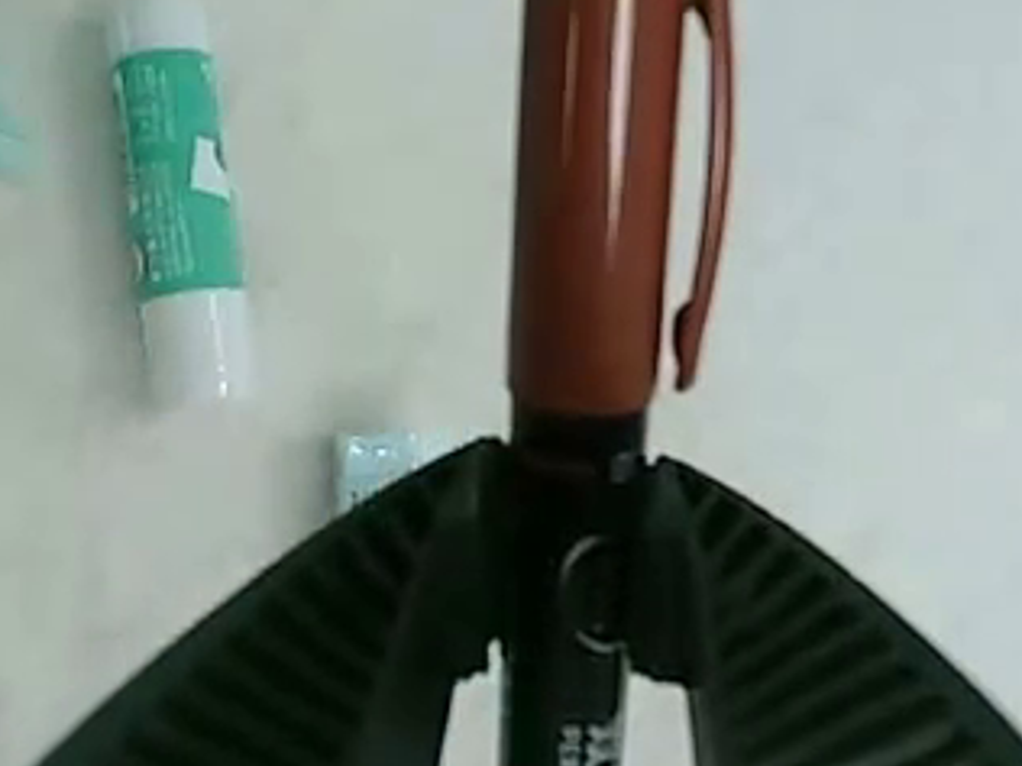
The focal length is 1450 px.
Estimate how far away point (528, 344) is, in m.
0.13
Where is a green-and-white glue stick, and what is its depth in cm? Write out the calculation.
Location: (179, 182)
Edge pixels: (131, 201), (231, 188)
Size in pixels = √((231 − 131)² + (201 − 188)²) = 101 px
Actual size ≈ 1.9 cm
Distance from the camera = focal length × actual size / size in pixels = 1450 × 1.9 / 101 = 27.3 cm
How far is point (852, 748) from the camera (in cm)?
9.7
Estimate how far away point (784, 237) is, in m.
0.33
